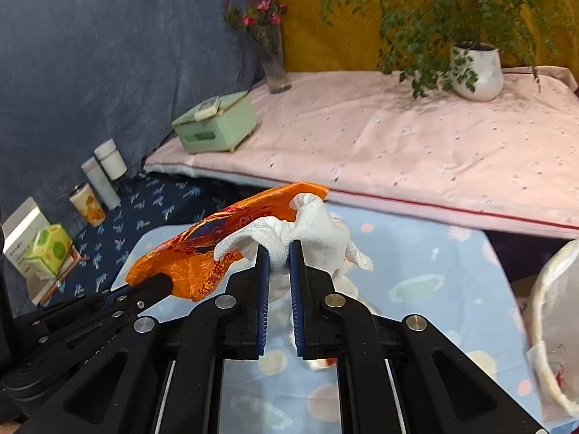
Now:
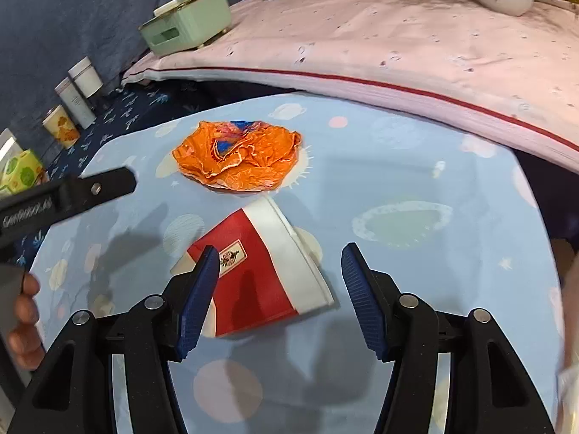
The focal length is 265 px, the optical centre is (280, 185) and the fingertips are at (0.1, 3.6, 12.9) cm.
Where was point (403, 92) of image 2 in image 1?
[409, 203]
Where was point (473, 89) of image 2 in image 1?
[455, 197]
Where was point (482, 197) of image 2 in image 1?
[462, 266]
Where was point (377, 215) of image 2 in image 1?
[401, 287]
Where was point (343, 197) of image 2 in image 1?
[379, 279]
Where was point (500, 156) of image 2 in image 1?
[474, 237]
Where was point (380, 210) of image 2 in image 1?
[403, 284]
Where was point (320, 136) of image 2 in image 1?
[357, 239]
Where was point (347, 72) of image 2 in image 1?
[371, 190]
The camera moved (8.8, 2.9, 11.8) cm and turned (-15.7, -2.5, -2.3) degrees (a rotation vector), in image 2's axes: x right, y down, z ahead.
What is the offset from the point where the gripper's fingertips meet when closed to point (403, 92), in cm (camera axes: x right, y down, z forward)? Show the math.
In image 1: (409, 203)
Lens distortion: too large to triangulate
Depth by eye ≈ 22.2 cm
Right of the camera ≈ 11.7 cm
Down from the camera ≈ -9.0 cm
Offset = (right, down, depth) - fingertips = (11.7, -9.0, 22.2) - (0.1, 3.6, 12.9) = (11.6, -12.6, 9.3) cm
Would closing now pinch that exact spot? no
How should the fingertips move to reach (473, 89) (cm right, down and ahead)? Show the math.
In image 1: (455, 197)
Lens distortion: too large to triangulate
Depth by eye ≈ 17.9 cm
Right of the camera ≈ 17.4 cm
Down from the camera ≈ -8.6 cm
Offset = (right, down, depth) - fingertips = (17.4, -8.6, 17.9) - (0.1, 3.6, 12.9) = (17.3, -12.2, 5.0) cm
Would closing now pinch that exact spot? no
